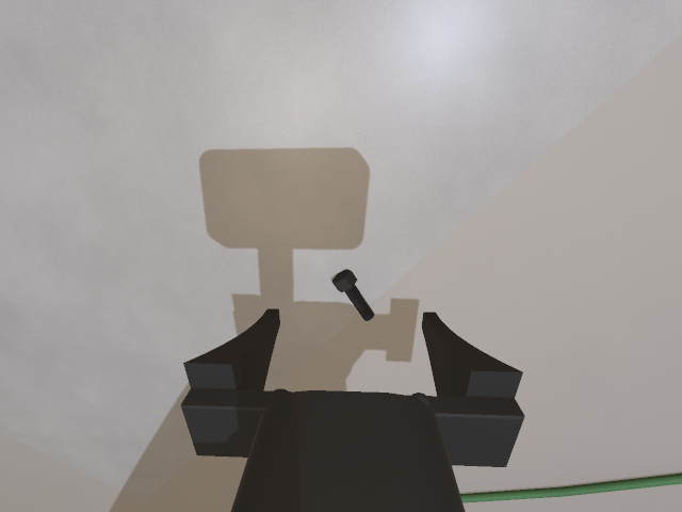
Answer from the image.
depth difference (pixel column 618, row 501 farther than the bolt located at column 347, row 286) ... 2.5 inches.
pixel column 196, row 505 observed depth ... 9.2 inches.
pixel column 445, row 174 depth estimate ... 4.5 inches.
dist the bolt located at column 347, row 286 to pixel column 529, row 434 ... 5.9 inches.
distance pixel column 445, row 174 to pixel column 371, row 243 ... 1.6 inches.
